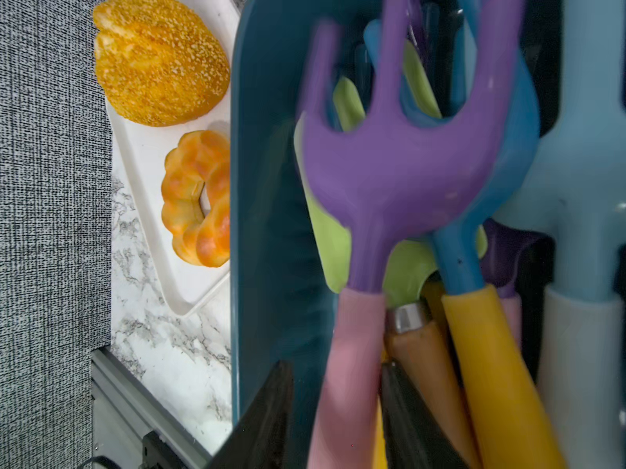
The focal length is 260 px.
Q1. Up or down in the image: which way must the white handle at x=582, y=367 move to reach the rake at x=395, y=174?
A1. up

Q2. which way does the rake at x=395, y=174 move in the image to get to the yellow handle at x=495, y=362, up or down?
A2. down

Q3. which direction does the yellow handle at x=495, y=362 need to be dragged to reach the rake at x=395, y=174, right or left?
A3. left

